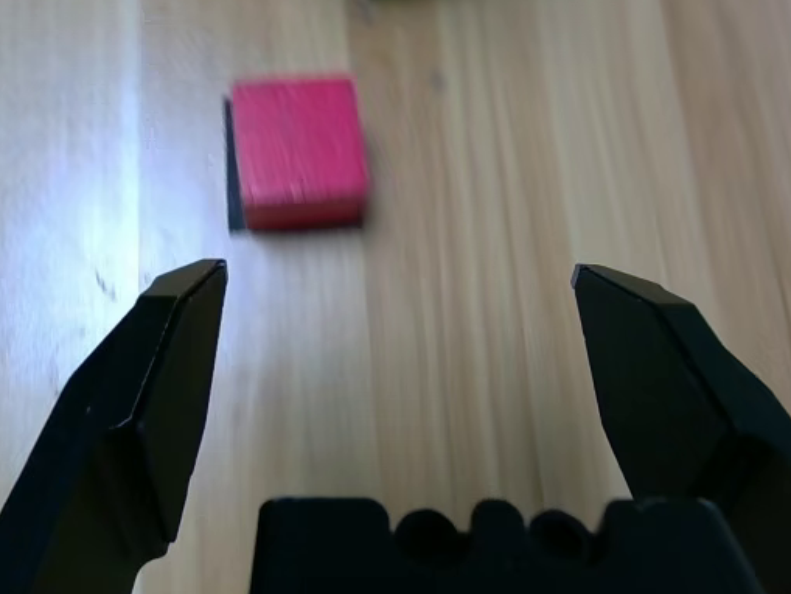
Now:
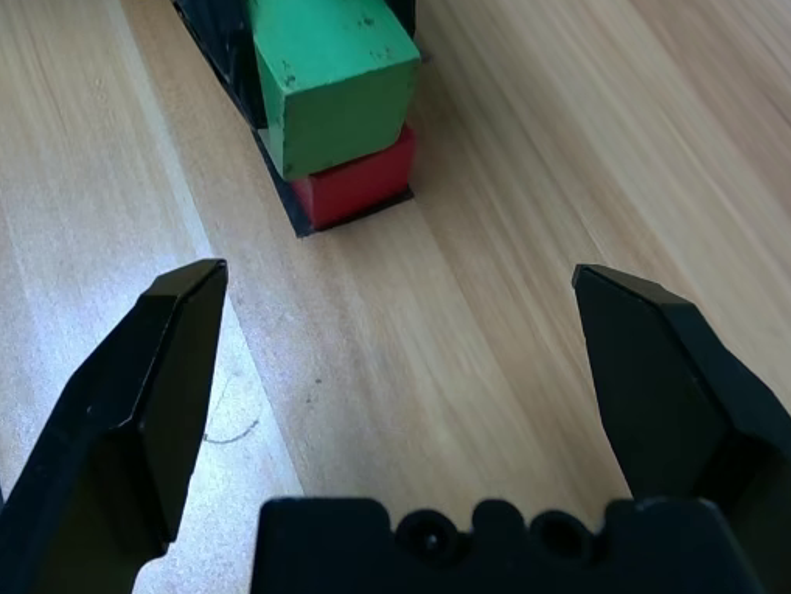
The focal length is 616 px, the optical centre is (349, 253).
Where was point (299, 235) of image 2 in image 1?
[230, 228]
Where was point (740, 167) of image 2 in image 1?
[705, 312]
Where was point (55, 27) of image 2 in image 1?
out of view
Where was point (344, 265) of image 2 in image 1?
[263, 276]
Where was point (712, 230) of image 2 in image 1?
hidden
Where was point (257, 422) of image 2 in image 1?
hidden
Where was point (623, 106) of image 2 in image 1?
[616, 205]
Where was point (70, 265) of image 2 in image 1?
out of view
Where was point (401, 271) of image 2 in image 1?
[317, 303]
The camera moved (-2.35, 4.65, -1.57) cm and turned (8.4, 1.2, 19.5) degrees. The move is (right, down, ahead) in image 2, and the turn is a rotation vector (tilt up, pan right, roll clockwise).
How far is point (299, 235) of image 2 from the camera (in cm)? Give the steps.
In image 1: (230, 228)
Lens distortion: small
Corrected for the turn = (230, 228) rotated by (-8.4, -1.2, -19.5) degrees = (229, 361)
Parallax in y = 361 - 235 = 126 px
Pixels from centre = 361 - 253 = 108 px
Depth = (focal length * move down - pixels from centre * move ahead) / parallax = (616 * 4.65 - 108 * (-1.57)) / 126 = (2864.4 - (-169.56)) / 126 = 3033.96 / 126 = 24.1 cm
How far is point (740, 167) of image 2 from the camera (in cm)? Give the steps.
In image 1: (705, 312)
Lens distortion: small
Corrected for the turn = (705, 312) rotated by (-8.4, -1.2, -19.5) degrees = (706, 281)
Parallax in y = 281 - 167 = 114 px
Pixels from centre = 281 - 253 = 28 px
Depth = (focal length * move down - pixels from centre * move ahead) / parallax = (616 * 4.65 - 28 * (-1.57)) / 114 = (2864.4 - (-43.96)) / 114 = 2908.36 / 114 = 25.5 cm
